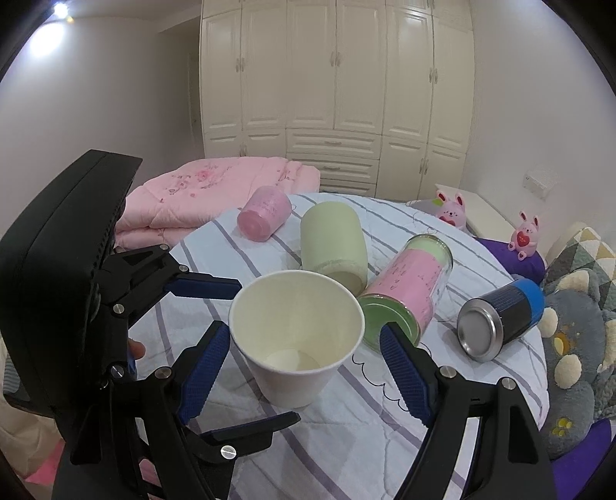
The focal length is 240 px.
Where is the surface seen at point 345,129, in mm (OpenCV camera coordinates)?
(335, -1094, 1687)

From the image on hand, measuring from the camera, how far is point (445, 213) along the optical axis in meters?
0.60

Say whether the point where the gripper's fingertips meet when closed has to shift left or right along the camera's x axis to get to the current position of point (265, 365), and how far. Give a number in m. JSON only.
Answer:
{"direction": "left", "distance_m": 0.018}

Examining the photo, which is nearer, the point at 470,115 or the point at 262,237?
the point at 262,237

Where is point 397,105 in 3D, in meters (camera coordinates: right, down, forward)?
(0.743, -1.264, 1.476)

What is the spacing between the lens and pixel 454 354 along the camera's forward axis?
18.7cm

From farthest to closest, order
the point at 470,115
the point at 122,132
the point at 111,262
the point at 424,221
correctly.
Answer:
the point at 122,132, the point at 470,115, the point at 424,221, the point at 111,262

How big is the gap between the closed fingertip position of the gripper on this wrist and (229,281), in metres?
0.07

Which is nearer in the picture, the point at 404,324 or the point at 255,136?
the point at 404,324

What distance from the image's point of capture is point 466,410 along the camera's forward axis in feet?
0.17

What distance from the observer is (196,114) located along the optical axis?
282.9 cm

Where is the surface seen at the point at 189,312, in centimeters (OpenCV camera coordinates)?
(-12.2, 5.1, 22.9)

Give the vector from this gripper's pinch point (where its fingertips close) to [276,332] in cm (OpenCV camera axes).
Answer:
(-2.2, 1.4, 4.2)

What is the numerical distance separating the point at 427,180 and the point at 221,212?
1.78 meters

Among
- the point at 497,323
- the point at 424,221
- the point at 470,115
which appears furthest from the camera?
the point at 470,115

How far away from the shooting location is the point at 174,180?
1008 mm

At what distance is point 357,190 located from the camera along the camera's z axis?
1.98 metres

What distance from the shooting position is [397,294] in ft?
0.56

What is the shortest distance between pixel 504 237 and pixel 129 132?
3406 mm

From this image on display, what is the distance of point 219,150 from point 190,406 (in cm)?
230.1

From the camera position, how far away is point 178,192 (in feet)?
2.98

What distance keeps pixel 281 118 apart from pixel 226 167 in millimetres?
826

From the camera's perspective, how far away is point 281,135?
179.7 cm

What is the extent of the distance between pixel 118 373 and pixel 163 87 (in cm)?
352.4

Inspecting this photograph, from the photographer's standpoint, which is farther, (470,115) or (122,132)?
(122,132)

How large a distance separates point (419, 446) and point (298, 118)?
206.4 centimetres

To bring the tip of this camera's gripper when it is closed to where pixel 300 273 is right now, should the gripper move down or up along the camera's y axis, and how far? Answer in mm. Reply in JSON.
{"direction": "up", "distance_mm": 31}
